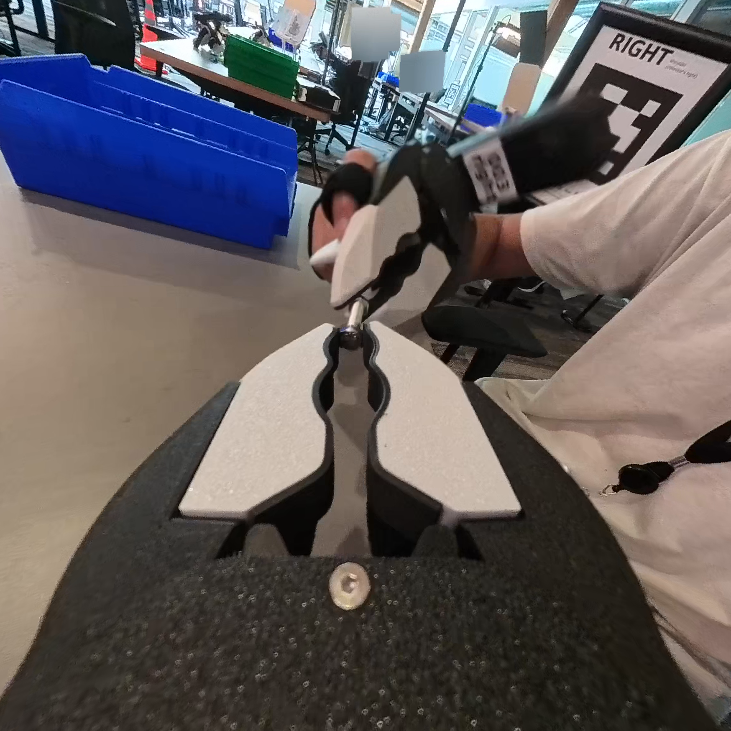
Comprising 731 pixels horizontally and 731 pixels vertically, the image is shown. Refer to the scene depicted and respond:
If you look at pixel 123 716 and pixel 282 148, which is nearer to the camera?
pixel 123 716

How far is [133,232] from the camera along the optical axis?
0.351 meters

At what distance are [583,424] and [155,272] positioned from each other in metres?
0.505

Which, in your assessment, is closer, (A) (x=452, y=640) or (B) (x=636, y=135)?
(A) (x=452, y=640)

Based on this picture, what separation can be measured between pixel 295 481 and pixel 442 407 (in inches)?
1.61

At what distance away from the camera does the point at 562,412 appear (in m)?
0.436

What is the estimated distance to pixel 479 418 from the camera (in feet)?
0.278

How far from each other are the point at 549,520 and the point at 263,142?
595 millimetres

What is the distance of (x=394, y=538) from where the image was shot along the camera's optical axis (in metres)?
0.222

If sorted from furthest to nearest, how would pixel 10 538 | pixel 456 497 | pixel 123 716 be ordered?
1. pixel 10 538
2. pixel 456 497
3. pixel 123 716

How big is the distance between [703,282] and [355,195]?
1.134 feet

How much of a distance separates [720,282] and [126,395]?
0.497 metres

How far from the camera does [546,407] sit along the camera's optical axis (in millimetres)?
456

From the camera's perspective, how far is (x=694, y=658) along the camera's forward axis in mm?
321

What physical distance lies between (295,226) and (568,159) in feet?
1.292

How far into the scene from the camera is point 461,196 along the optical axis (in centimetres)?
22.9

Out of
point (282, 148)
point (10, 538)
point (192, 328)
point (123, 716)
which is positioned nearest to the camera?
point (123, 716)

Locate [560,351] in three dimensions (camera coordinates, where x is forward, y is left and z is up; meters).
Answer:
(2.170, -1.226, 0.099)

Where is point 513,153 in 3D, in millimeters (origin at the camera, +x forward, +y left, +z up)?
(199, -88, 128)

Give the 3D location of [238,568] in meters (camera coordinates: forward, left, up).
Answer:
(0.052, 0.019, -0.030)

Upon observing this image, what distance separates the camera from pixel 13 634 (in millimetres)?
139

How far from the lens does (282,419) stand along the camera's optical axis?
82mm
